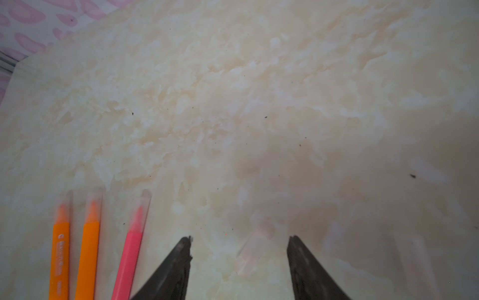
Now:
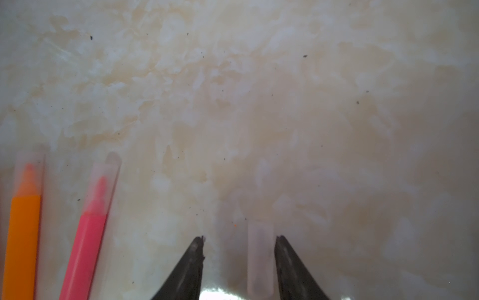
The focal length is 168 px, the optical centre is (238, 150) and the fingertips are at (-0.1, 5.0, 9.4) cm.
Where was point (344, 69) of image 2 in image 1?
[290, 124]
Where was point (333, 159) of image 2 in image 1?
[287, 184]
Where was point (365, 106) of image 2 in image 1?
[305, 147]
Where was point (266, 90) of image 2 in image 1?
[242, 141]
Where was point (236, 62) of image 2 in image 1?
[223, 123]
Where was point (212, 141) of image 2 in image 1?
[209, 177]
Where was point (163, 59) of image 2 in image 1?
[178, 125]
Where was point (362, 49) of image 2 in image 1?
[301, 110]
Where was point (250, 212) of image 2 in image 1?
[235, 224]
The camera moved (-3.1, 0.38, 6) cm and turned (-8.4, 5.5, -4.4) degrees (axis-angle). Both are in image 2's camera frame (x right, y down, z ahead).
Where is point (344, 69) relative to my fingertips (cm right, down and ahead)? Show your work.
In image 1: (290, 124)
Lens distortion: small
With the camera's turn undone = (290, 124) rotated by (8.4, -5.5, 4.4) degrees = (277, 103)
Parallax in x = 277 - 344 = -67 px
Pixels from centre = 277 - 238 = 39 px
Depth = (focal length * move right - pixels from centre * move ahead) / parallax = (168 * (-3.1) - 39 * 6) / (-67) = (-520.8 - 234) / (-67) = -754.8 / (-67) = 11.3 cm
Right of the camera ≈ 7.2 cm
Down from the camera ≈ -5.1 cm
From the fingertips = (right, down, depth) - fingertips = (7.2, -5.1, 11.3) - (-0.1, 5.0, 9.4) = (7.3, -10.1, 1.9) cm
Between the fingers? no
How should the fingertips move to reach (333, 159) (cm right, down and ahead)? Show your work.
In image 1: (287, 184)
Lens distortion: small
With the camera's turn undone = (287, 184) rotated by (8.4, -5.5, 4.4) degrees = (267, 161)
Parallax in x = 267 - 333 = -66 px
Pixels from centre = 267 - 238 = 29 px
Depth = (focal length * move right - pixels from centre * move ahead) / parallax = (168 * (-3.1) - 29 * 6) / (-66) = (-520.8 - 174) / (-66) = -694.8 / (-66) = 10.5 cm
Right of the camera = (x - centre x) * depth / focal length = (333 - 238) * 10.5 / 168 = 5.9 cm
Down from the camera = (y - centre y) * depth / focal length = (159 - 150) * 10.5 / 168 = 0.6 cm
From the fingertips = (right, down, depth) - fingertips = (5.9, 0.6, 10.5) - (-0.1, 5.0, 9.4) = (6.0, -4.4, 1.1) cm
Between the fingers? no
